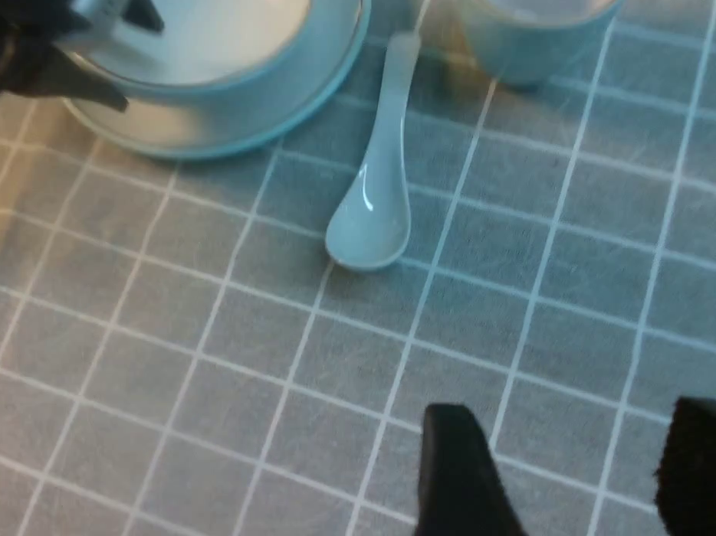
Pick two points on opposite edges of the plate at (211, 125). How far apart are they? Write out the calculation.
True size ≈ 13.8 cm
Edge pixels: (115, 142), (363, 40)
Size in pixels = √((363 − 115)² + (142 − 40)²) = 268 px
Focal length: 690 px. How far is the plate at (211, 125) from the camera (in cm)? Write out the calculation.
Depth = focal length × true size ÷ size in pixels = 690 × 13.8 ÷ 268 = 35.5 cm
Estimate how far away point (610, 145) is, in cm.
34.9
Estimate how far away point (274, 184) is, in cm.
36.5
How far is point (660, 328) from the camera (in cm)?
32.0
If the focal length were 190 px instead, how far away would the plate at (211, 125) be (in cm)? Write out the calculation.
Depth = focal length × true size ÷ size in pixels = 190 × 13.8 ÷ 268 = 9.8 cm
